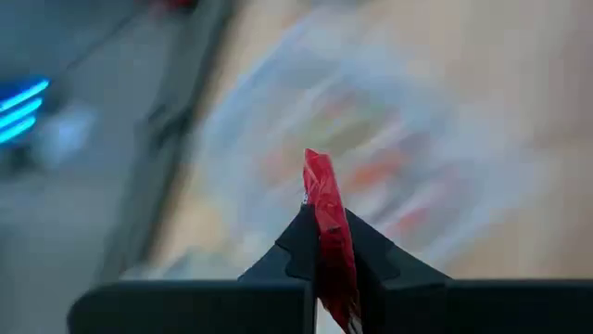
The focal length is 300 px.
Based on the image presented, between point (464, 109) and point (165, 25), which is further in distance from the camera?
point (165, 25)

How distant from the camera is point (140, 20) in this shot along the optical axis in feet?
5.780

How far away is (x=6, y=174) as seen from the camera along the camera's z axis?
6.428ft

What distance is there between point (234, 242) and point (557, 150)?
13.22 inches

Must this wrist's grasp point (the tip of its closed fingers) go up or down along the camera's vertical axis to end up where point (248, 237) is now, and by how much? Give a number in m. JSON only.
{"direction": "down", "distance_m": 0.064}

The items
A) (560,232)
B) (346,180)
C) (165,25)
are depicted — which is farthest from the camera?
(165,25)

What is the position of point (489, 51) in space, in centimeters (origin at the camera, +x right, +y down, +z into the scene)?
(17.7, -10.9, 27.6)

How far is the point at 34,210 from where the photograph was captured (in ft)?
6.177

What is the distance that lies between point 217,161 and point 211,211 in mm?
68

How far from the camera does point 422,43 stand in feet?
1.003

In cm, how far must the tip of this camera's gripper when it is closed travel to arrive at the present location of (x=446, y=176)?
20.8

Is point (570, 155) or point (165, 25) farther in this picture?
point (165, 25)

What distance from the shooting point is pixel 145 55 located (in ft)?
5.505

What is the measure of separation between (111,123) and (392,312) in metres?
2.026

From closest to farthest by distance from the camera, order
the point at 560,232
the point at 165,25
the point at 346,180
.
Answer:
the point at 560,232 < the point at 346,180 < the point at 165,25

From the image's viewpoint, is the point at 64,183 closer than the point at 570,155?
No

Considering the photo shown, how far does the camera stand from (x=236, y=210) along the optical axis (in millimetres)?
381

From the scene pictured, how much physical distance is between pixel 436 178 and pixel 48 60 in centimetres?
247.0

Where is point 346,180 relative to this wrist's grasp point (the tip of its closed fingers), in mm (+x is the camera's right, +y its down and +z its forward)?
(40, -7, 210)

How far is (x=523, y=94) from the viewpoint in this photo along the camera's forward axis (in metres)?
0.258

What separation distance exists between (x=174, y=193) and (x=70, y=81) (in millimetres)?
2057

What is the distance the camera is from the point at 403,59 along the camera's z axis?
312 millimetres

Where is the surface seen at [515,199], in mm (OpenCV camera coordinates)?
(181, 25, 248)

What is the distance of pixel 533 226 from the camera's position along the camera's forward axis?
9.45 inches

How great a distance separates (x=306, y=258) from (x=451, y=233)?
0.244 metres

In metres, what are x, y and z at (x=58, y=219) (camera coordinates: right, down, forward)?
(-1.453, 0.307, 1.796)

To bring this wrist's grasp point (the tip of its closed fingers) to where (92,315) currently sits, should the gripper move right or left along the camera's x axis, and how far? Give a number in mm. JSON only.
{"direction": "left", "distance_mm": 35}
